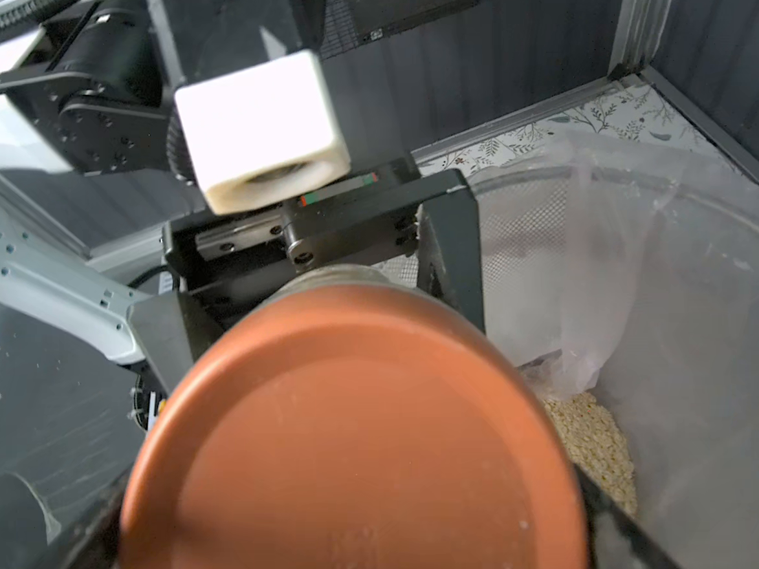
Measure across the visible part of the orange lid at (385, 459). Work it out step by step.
Real size ≈ 7.0 cm
Endpoints: (137, 459), (566, 459)
Size in the image = 566 - 137 = 429 px
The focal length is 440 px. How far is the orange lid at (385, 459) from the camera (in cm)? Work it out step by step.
Depth = focal length · real size / size in the image = 440 · 7.0 / 429 = 7.2 cm
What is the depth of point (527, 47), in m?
0.684
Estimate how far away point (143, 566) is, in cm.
7.2
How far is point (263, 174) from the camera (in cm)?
9.2
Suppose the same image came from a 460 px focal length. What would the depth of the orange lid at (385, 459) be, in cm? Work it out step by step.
Depth = focal length · real size / size in the image = 460 · 7.0 / 429 = 7.5 cm
